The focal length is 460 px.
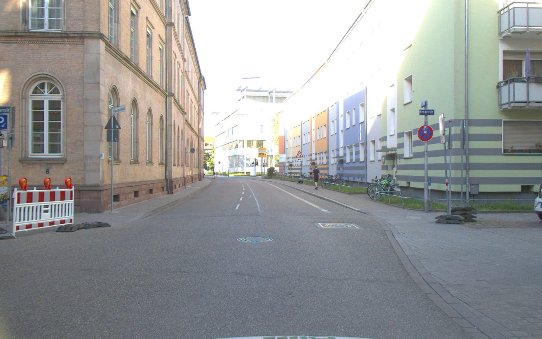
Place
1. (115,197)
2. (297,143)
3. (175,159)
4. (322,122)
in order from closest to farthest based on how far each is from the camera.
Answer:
(115,197) < (175,159) < (322,122) < (297,143)

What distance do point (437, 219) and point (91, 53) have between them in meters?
12.9

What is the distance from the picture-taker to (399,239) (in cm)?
1025

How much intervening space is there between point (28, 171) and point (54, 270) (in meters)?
10.3

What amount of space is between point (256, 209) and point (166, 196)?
9934 mm

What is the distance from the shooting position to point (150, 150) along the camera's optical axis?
2456cm

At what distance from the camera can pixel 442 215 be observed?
51.6 ft

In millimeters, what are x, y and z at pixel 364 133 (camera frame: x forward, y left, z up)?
(32853, -6439, 2257)

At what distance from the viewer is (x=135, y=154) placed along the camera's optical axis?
21435mm

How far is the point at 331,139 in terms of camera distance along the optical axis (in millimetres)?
45699

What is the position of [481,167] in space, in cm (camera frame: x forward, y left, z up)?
(1853, -836, -4)

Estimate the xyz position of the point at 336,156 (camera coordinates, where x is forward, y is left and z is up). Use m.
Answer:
(43.86, -5.85, 0.96)

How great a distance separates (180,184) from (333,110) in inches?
711

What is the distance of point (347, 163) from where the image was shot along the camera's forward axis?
126 feet

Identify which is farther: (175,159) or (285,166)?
(285,166)

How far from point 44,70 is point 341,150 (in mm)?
29150

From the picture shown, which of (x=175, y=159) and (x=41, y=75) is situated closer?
(x=41, y=75)

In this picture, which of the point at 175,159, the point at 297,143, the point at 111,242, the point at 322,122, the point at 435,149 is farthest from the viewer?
the point at 297,143

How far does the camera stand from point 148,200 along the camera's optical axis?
2232cm

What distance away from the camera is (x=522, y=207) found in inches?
667

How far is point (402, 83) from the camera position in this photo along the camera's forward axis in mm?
24874

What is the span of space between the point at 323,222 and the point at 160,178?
1525 cm
